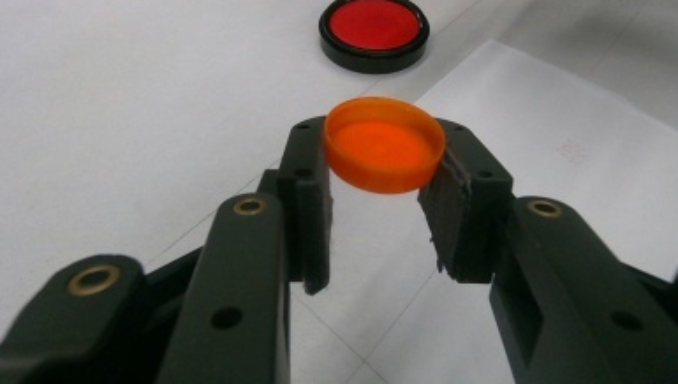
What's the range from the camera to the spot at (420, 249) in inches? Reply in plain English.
Approximately 6.6 inches.

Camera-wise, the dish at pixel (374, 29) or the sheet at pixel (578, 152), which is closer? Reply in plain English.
The sheet is in front.

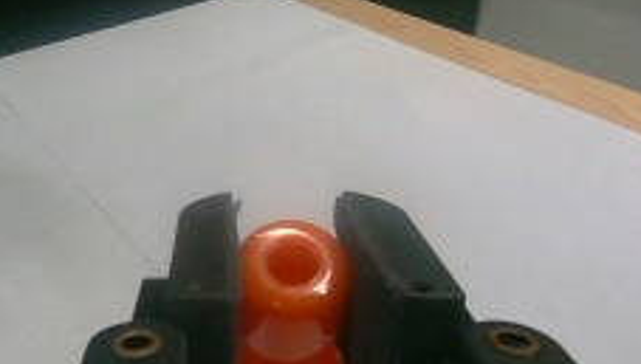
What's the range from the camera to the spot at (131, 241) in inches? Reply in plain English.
Approximately 12.0 inches.

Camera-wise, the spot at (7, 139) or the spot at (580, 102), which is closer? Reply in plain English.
The spot at (7, 139) is in front.

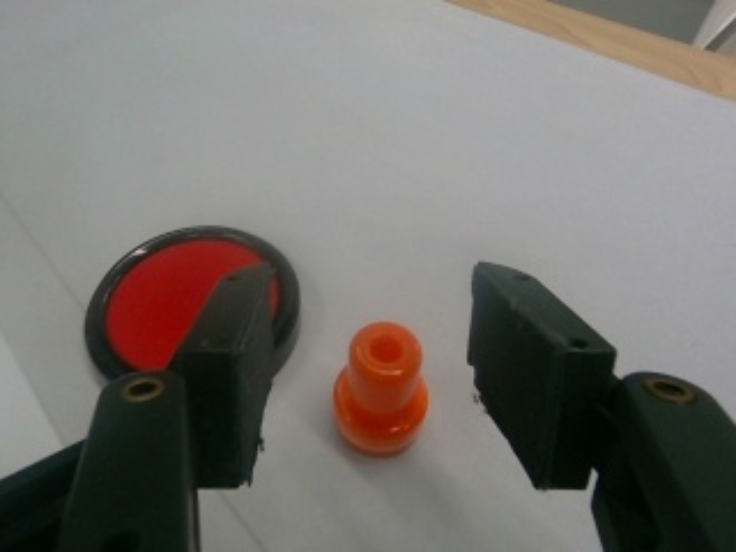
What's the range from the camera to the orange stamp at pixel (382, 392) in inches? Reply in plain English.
Approximately 4.8 inches.

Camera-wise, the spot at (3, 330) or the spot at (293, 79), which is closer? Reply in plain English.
The spot at (3, 330) is in front.

